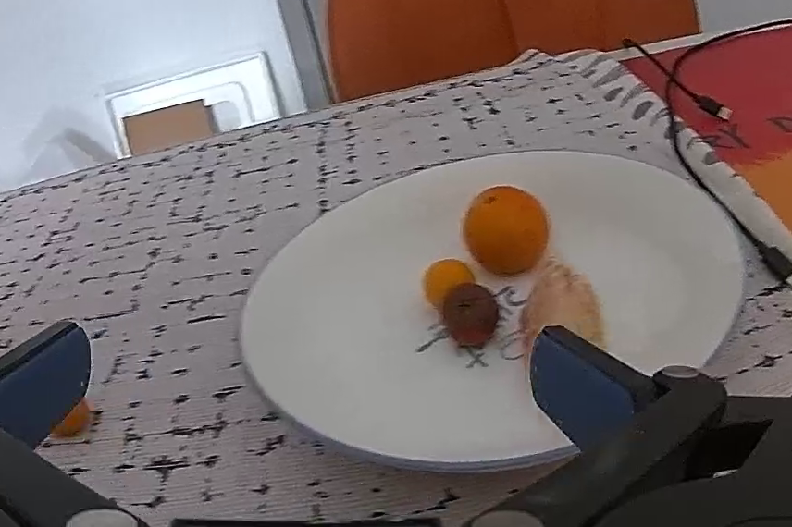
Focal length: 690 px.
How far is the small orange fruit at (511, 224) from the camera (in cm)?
31.3
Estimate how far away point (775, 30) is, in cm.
52.0
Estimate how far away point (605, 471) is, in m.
0.064
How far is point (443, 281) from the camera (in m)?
0.292
